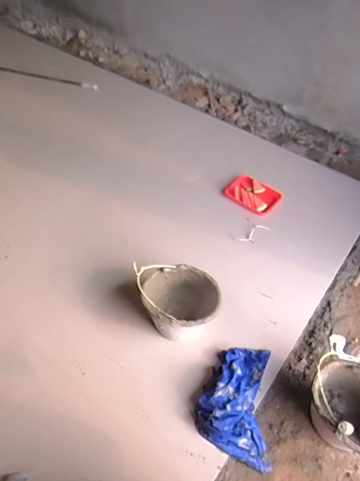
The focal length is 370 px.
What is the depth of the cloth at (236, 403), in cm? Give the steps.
Opposite edges: (258, 349), (260, 473)
True span ≈ 41.9 cm
Span in the image = sqrt((260 - 258)^2 + (473 - 349)^2) = 124 px
Distance from the camera = focal length * true span / span in the image = 370 * 41.9 / 124 = 125.0 cm
